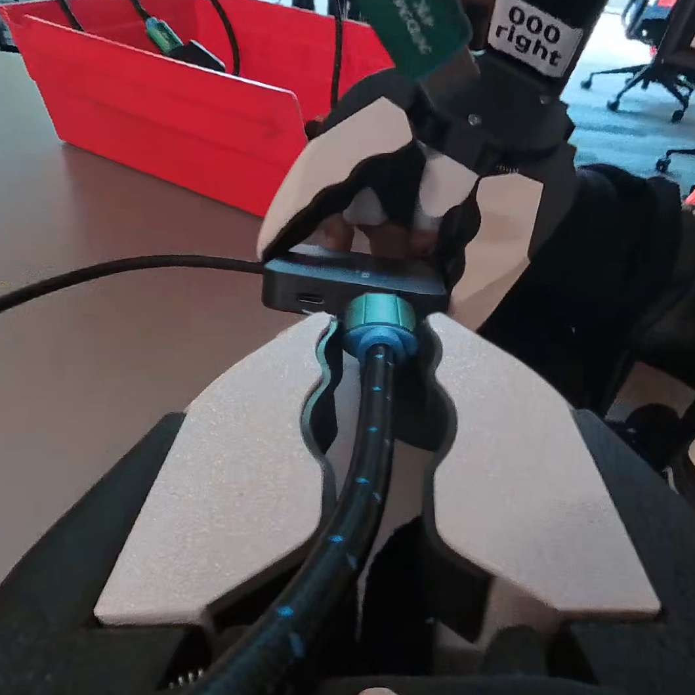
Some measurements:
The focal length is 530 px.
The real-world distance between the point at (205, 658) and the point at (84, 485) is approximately 20.0 cm.
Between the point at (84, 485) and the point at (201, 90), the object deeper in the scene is the point at (201, 90).
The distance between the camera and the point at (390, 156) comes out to 21.5 cm.
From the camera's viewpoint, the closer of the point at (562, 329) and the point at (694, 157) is the point at (562, 329).
